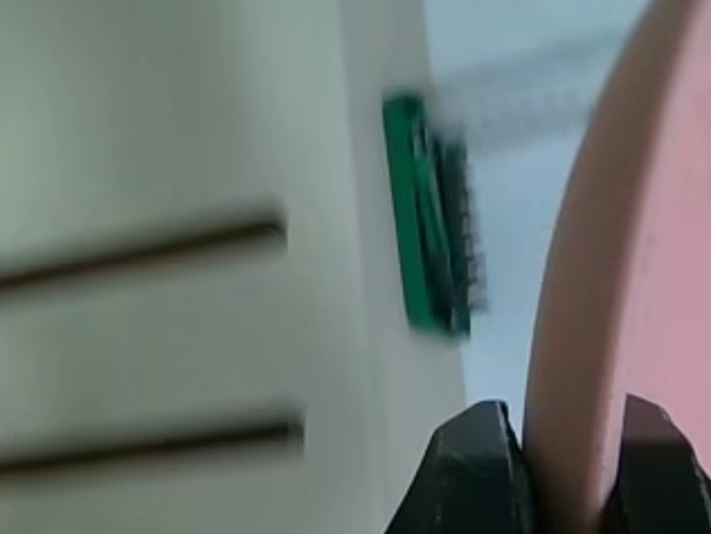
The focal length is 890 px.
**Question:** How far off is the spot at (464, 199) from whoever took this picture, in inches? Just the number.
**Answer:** 25.1

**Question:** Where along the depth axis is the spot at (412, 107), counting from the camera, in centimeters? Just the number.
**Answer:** 60.8

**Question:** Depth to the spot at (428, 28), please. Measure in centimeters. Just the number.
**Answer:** 70.1

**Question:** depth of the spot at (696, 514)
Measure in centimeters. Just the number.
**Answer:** 6.7

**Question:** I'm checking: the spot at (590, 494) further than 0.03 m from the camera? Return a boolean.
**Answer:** true

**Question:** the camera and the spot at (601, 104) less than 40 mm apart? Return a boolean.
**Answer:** false

